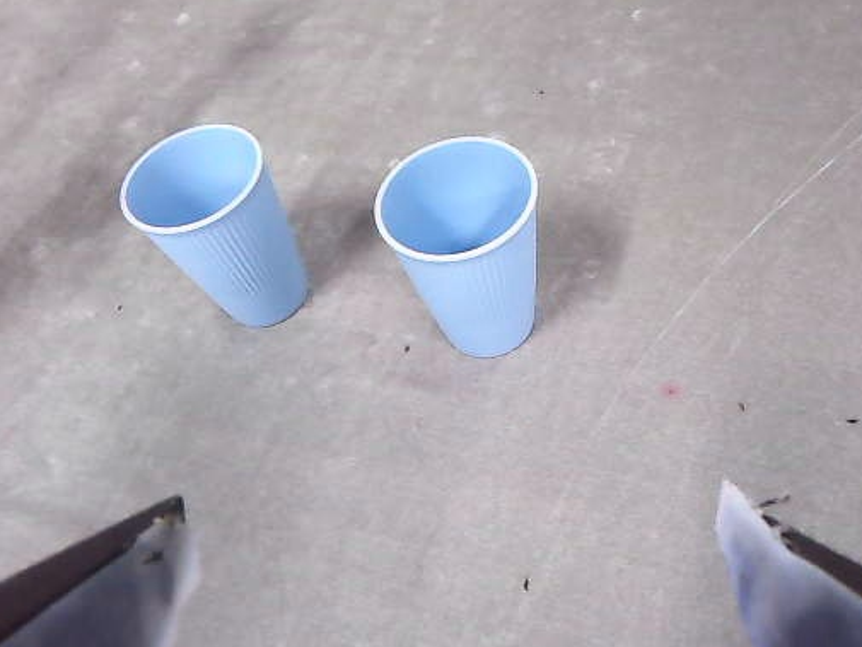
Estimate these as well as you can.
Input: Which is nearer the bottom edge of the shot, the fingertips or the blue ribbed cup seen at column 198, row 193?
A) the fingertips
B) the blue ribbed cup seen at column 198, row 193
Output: A) the fingertips
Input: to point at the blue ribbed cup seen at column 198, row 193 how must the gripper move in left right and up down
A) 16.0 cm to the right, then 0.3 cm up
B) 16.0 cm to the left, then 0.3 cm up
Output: B) 16.0 cm to the left, then 0.3 cm up
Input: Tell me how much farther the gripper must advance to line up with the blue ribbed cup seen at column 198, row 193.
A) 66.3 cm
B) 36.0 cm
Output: B) 36.0 cm
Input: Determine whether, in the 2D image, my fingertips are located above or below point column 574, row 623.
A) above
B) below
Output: A) above
